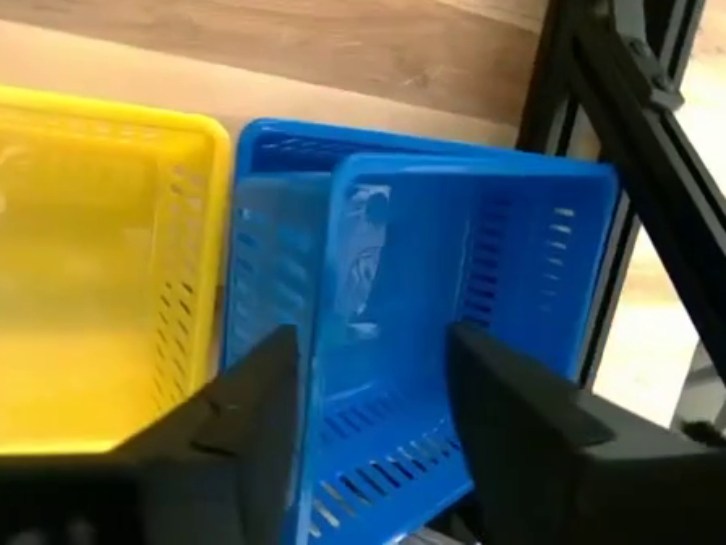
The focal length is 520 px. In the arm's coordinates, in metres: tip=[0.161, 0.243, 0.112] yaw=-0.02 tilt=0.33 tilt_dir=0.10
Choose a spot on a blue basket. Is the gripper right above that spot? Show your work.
Blue basket: pixel (448, 351)
Where the gripper would land: (257, 208)
Offset right in the image ≈ 0.010 m
Offset up in the image ≈ 0.002 m
Image right, in the arm's axes = (cos(yaw), sin(yaw)) = (cos(-0.02), sin(-0.02)) = (1.000, -0.020)
Image up, in the arm's axes = (-sin(yaw), cos(yaw)) = (0.020, 1.000)
Move = offset right × image right + offset up × image up = 0.010 × (1.000, -0.020) + 0.002 × (0.020, 1.000) = (0.010, 0.002) m
Goal = tip + move = (0.161, 0.243) + (0.010, 0.002) = (0.171, 0.245) m
Length of the move = √(0.010² + 0.002²) = 0.010 m
Lined up (within 0.02 m)? 0.010 < 0.02, so yes
